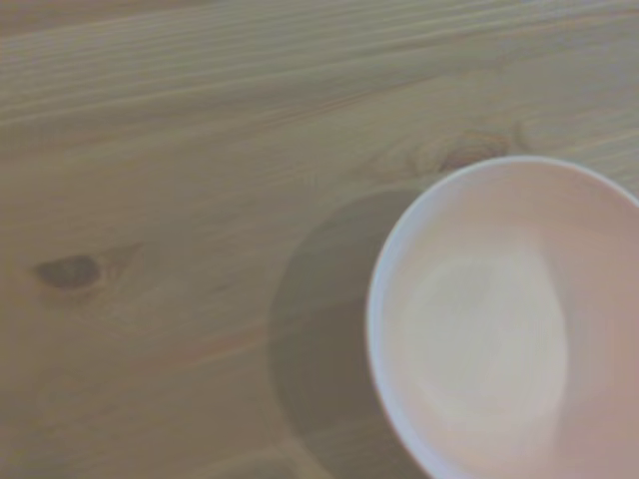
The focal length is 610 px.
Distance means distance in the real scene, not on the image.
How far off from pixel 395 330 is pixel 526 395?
0.202 feet

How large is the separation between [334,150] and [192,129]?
0.213 feet

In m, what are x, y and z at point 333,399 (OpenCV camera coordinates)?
(0.007, 0.065, 0.253)

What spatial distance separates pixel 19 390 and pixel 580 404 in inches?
8.85

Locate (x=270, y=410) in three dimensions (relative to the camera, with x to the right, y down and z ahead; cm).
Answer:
(-1.9, 6.8, 24.9)

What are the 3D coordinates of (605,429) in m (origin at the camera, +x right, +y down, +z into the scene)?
(0.114, 0.075, 0.247)

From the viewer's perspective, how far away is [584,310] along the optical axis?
0.864ft

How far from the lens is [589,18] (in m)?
0.31

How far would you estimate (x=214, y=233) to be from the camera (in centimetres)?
26.4

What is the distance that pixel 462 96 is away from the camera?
0.29 m

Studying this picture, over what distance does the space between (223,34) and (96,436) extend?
0.607ft

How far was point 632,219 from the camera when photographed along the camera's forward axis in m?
0.25

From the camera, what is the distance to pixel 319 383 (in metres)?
0.25

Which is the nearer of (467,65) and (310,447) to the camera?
(310,447)

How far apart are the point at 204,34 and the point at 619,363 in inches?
9.15

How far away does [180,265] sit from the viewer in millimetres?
259

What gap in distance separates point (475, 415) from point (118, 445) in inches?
5.64

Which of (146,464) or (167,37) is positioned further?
(167,37)

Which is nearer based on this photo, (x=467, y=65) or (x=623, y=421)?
(x=623, y=421)

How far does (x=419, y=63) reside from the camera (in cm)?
29.7

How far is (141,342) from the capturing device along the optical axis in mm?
250
